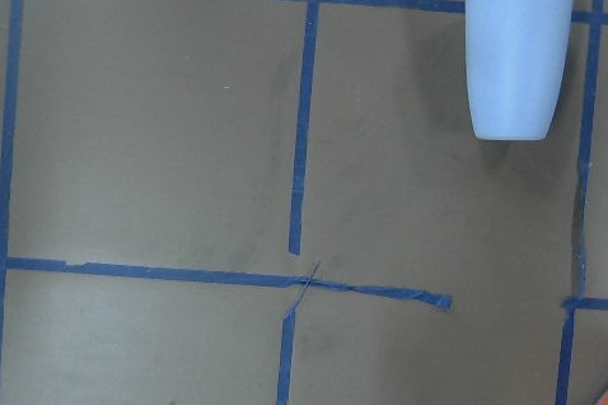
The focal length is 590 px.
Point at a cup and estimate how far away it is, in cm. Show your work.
Pixel: (517, 27)
Edges: (467, 64), (564, 64)
Apparent span = 564 - 467 = 97 px
True span ≈ 7.0 cm
Distance from the camera = focal length × true span / apparent span = 590 × 7.0 / 97 = 42.6 cm
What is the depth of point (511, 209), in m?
0.500
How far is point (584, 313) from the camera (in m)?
0.505
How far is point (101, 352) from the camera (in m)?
0.499
